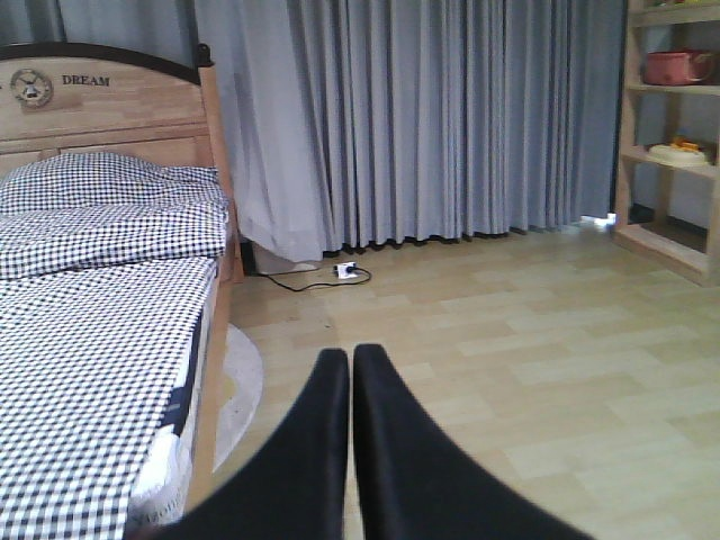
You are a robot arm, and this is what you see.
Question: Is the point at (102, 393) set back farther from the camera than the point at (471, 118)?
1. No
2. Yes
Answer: 1. No

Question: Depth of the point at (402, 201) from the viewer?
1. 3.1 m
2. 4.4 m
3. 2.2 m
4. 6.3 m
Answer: 1. 3.1 m

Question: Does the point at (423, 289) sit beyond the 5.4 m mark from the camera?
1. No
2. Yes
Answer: 1. No

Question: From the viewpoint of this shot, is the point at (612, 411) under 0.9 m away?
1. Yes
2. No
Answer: 2. No

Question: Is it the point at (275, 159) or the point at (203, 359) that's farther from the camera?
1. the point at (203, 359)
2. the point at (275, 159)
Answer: 2. the point at (275, 159)

